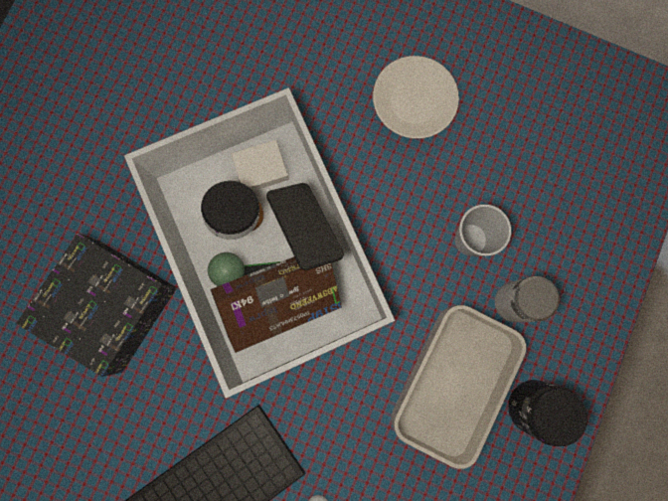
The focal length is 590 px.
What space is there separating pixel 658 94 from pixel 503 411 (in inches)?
24.12

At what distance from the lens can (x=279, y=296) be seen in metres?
0.842

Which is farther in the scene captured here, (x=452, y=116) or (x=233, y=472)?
(x=452, y=116)

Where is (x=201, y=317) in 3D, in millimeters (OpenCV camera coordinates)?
(-191, 97, 865)

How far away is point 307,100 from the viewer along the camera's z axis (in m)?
1.011

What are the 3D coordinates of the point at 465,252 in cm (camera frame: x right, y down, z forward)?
(21.2, 0.4, 94.0)

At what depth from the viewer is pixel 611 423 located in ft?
5.701

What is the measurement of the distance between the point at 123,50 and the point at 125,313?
18.06 inches

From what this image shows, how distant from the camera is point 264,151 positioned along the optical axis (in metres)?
0.967

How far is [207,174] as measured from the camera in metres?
0.994

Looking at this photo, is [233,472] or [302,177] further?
[302,177]

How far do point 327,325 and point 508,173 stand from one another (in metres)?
0.399

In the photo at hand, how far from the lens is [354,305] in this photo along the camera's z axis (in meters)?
0.963

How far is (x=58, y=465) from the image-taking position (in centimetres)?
94.2

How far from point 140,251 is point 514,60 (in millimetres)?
715

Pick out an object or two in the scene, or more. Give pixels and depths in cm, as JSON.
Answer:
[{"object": "cup", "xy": [483, 231], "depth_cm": 97.1}, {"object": "box", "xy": [96, 306], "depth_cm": 88.9}, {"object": "plate", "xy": [416, 96], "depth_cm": 100.5}]

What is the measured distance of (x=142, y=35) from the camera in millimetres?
1030
